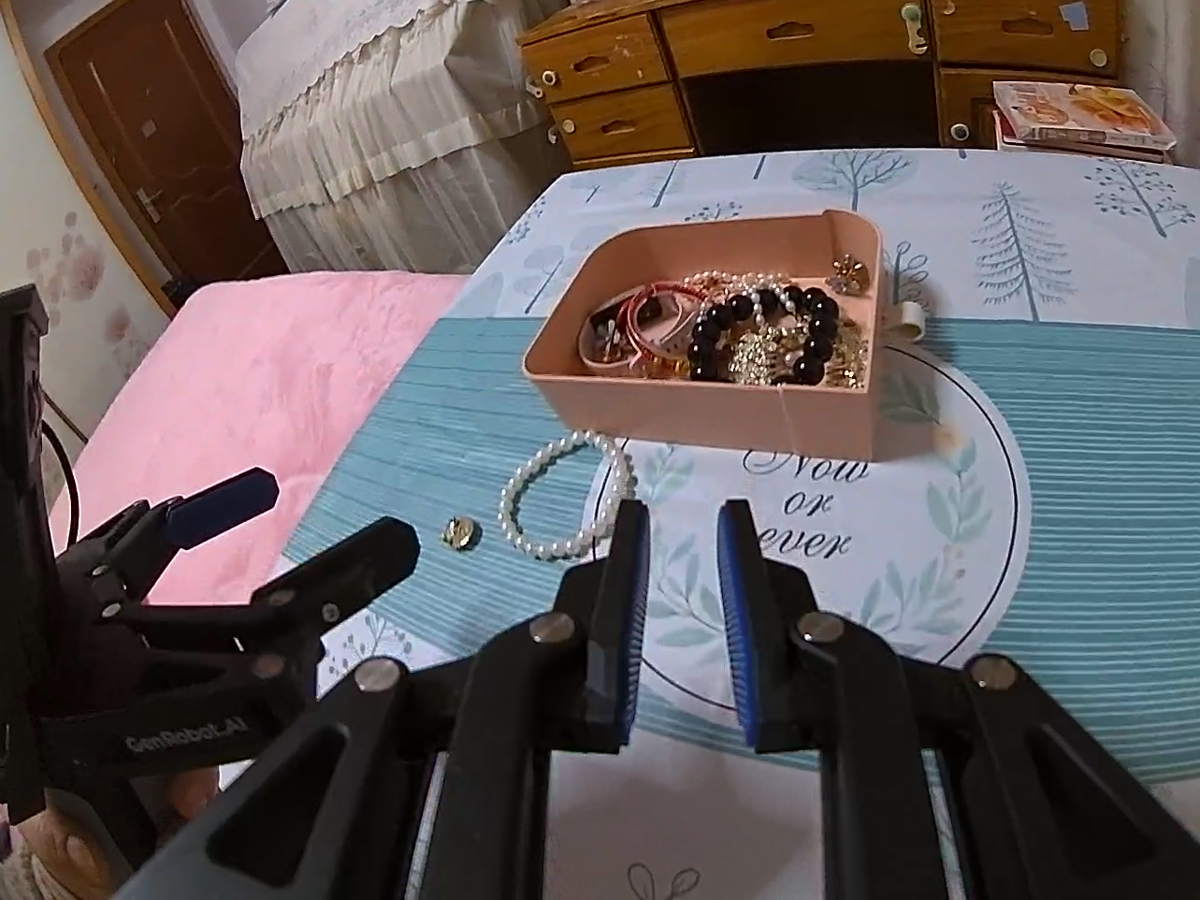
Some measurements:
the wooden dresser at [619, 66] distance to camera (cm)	104.0
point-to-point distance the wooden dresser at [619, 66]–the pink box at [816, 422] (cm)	103.8
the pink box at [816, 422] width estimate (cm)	18.2
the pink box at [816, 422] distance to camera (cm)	23.5
